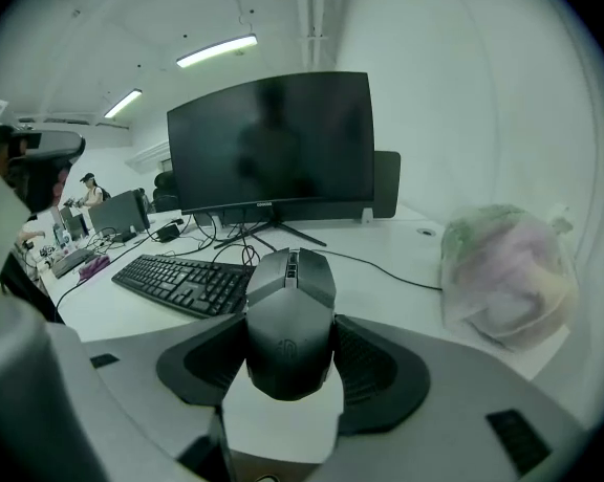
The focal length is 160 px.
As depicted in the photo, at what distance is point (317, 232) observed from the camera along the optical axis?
517 millimetres

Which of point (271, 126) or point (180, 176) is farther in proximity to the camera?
point (180, 176)

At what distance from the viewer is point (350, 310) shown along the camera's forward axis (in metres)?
0.233

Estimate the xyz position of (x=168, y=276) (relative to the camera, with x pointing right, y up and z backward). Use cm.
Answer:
(-29.3, -7.8, -27.7)

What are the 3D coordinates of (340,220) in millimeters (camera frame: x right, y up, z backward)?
(147, 78, -600)

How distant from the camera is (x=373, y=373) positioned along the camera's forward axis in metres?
0.065

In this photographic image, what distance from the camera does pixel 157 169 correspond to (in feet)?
10.669

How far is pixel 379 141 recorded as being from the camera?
1067 millimetres

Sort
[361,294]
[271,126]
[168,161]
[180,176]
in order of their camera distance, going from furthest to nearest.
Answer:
[168,161], [180,176], [271,126], [361,294]

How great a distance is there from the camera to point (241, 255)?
0.407m

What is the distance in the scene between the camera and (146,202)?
8.912ft

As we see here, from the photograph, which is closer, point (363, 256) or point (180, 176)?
point (363, 256)

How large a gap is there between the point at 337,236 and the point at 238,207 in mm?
313

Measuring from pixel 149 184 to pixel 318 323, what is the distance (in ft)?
19.430

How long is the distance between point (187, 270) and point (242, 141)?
36.0 cm

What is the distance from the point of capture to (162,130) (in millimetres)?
2550

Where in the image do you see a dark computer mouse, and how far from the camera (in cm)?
[292,290], 10.2 cm

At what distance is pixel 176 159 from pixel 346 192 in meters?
0.538
